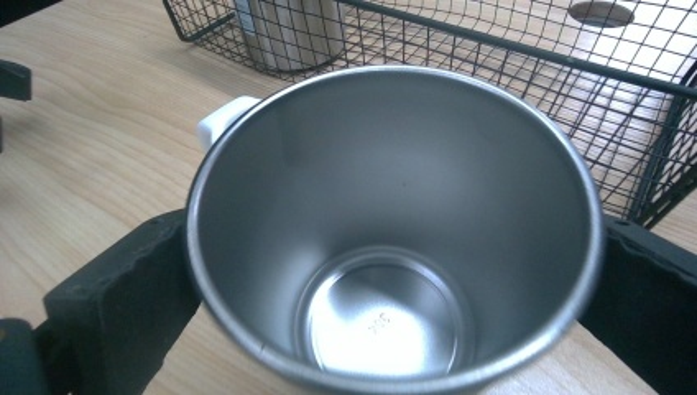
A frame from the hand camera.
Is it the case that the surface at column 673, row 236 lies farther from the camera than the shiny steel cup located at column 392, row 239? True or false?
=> true
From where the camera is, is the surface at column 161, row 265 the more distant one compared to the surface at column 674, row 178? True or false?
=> false
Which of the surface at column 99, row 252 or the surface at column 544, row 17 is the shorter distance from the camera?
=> the surface at column 99, row 252
